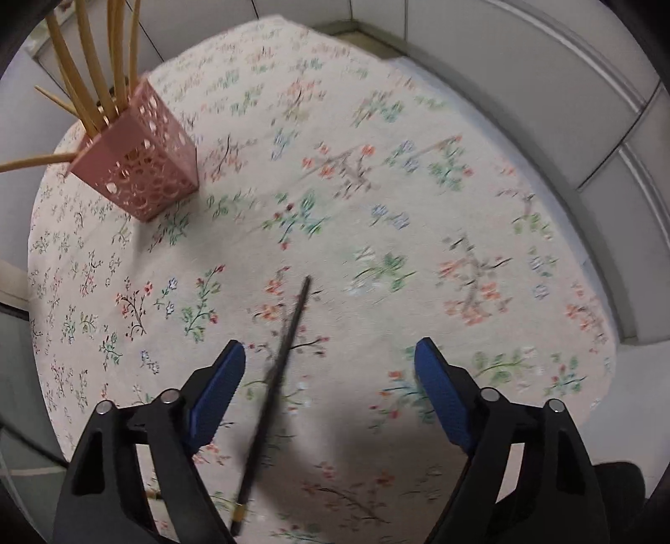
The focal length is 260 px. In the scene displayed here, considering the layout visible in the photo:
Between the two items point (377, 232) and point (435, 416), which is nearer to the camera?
point (435, 416)

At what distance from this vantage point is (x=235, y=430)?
129 mm

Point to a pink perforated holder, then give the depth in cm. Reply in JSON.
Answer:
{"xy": [146, 167], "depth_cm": 14.1}

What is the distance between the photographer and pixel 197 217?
17.7cm

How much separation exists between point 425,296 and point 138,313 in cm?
21.0

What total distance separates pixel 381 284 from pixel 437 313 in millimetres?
36

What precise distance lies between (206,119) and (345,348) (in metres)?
0.265

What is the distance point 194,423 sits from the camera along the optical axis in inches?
2.43

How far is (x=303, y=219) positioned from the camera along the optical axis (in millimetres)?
162

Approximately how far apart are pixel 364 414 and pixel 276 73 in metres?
0.336

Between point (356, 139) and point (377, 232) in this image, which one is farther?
point (356, 139)

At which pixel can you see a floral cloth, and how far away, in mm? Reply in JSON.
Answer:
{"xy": [376, 209], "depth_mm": 156}

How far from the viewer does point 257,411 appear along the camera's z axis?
132 mm

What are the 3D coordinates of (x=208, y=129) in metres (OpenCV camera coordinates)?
(-0.124, -0.149, 0.210)

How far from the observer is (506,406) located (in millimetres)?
61

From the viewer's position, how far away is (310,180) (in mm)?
169

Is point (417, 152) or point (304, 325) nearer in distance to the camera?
point (304, 325)

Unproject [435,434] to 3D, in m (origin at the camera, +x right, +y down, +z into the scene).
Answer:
(0.058, 0.087, 0.114)

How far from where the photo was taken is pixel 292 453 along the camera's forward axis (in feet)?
0.400
